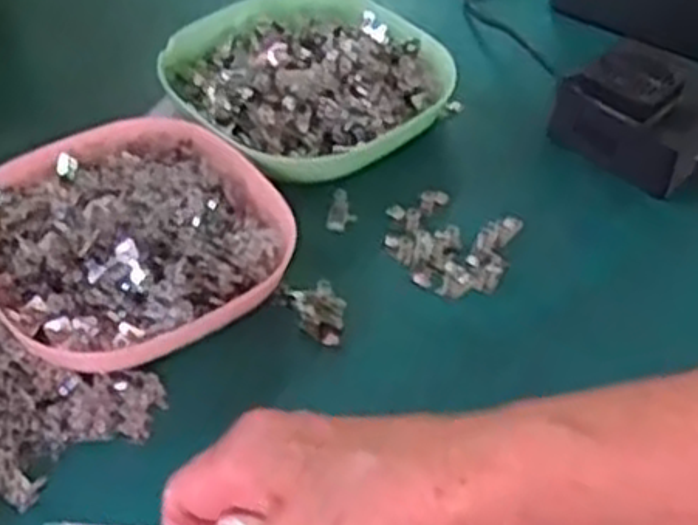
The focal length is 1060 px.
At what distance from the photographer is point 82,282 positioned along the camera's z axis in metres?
0.446

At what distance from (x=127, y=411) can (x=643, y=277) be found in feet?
0.824

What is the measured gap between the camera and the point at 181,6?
72.1 cm

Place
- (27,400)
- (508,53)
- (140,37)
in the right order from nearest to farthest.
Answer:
(27,400) → (508,53) → (140,37)

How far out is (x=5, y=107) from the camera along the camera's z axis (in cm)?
71.8

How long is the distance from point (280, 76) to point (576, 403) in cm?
29.8

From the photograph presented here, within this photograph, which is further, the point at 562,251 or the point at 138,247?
the point at 562,251

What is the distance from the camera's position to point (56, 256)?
45.7 centimetres

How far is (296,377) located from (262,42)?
0.214 meters

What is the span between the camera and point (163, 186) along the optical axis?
0.481 metres

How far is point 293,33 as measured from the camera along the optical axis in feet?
1.937

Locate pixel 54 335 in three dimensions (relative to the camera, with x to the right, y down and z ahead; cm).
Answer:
(-12.1, 3.0, 43.6)

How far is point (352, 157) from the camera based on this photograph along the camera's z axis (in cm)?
52.6

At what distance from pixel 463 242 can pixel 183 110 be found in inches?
6.21

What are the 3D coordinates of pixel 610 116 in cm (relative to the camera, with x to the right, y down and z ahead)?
(13.4, -7.5, 54.2)

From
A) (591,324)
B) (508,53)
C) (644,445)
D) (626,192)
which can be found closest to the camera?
(644,445)

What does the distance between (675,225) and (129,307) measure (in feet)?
0.899

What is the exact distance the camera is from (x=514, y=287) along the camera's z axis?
496mm

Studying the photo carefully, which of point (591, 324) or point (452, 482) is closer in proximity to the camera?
point (452, 482)

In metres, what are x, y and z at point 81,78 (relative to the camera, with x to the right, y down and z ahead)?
(-0.187, -0.129, 0.731)

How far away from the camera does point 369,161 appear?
20.96 inches

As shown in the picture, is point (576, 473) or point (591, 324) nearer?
point (576, 473)

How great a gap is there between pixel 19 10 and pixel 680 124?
0.439m
